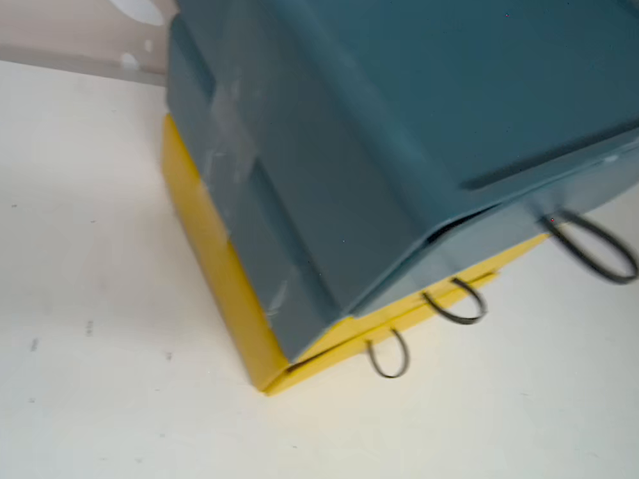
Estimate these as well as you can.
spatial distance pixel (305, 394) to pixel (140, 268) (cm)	16
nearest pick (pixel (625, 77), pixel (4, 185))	pixel (625, 77)
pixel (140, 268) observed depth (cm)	33
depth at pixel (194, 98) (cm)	26
